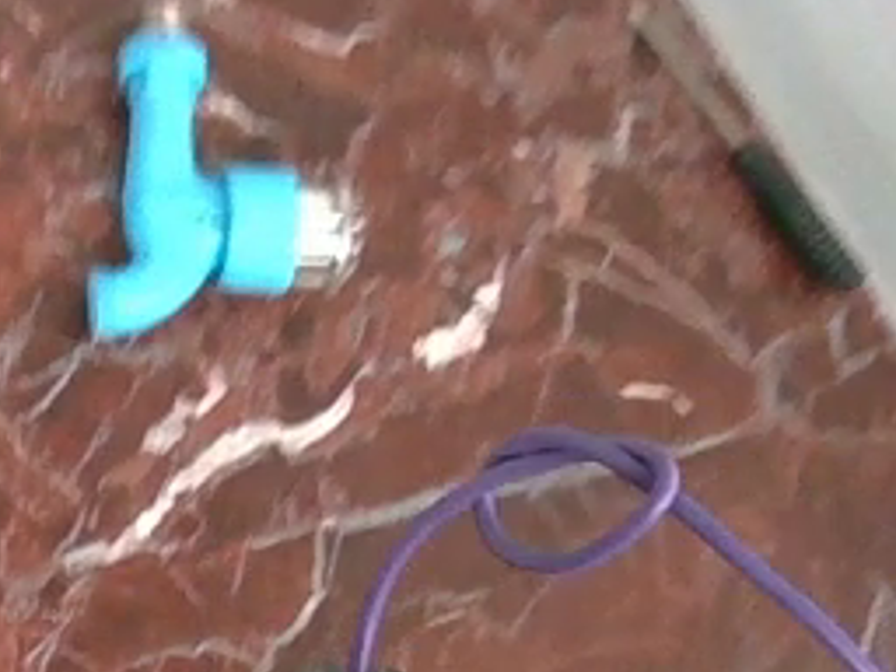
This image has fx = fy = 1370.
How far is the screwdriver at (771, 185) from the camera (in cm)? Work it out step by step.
Actual size ≈ 14.2 cm
Opposite edges: (641, 6), (846, 289)
Size in the image = √((846 − 641)² + (289 − 6)²) = 349 px
Depth = focal length × actual size ÷ size in the image = 1370 × 14.2 ÷ 349 = 55.7 cm
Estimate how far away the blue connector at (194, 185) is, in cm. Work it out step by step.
Actual size ≈ 8.3 cm
Opposite edges: (150, 31), (224, 290)
Size in the image = √((224 − 150)² + (290 − 31)²) = 269 px
Depth = focal length × actual size ÷ size in the image = 1370 × 8.3 ÷ 269 = 42.3 cm
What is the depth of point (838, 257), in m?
0.552
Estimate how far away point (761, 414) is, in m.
0.529
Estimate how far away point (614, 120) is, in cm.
53.2
